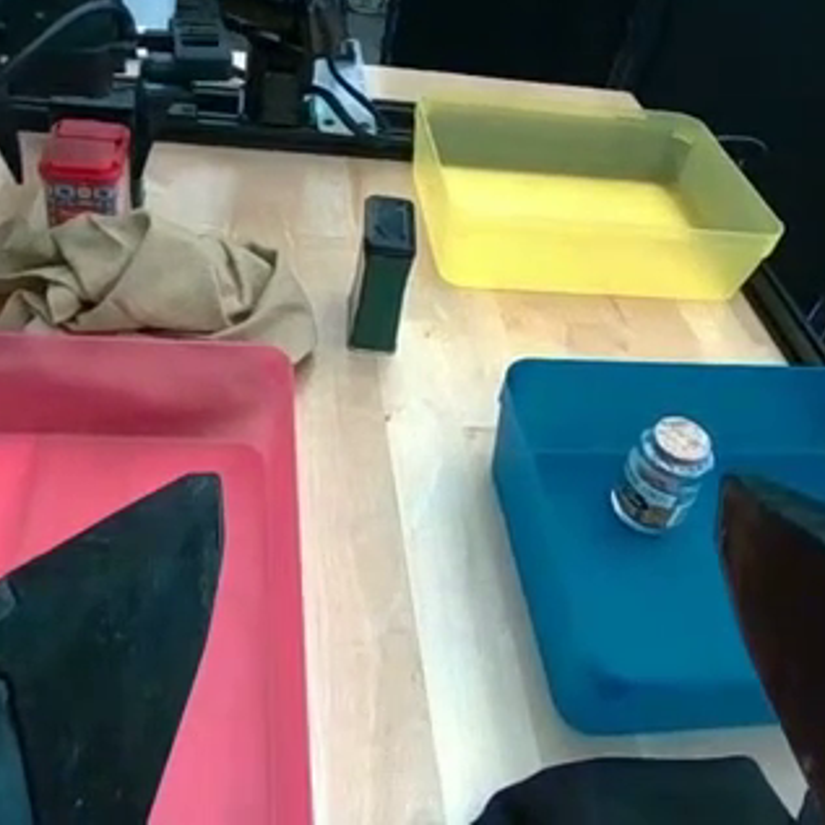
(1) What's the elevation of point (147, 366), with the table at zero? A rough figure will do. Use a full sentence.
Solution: Relative to the table, the height of point (147, 366) is 49 millimeters.
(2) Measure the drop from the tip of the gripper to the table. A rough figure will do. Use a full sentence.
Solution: To bring its tips level with the table, the hand must descend 275 millimeters.
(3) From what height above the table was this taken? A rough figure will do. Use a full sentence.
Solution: The lens's height over the table is 360 millimeters.
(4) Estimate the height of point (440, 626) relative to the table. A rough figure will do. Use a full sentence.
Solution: Measured up from the table, point (440, 626) is at 0 millimeters.
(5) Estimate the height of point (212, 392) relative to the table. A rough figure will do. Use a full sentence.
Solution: Measured up from the table, point (212, 392) is at 34 millimeters.
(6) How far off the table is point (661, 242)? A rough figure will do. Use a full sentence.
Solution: Point (661, 242) is 55 millimeters above the table.
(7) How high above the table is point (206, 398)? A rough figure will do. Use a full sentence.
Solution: Relative to the table, the height of point (206, 398) is 29 millimeters.
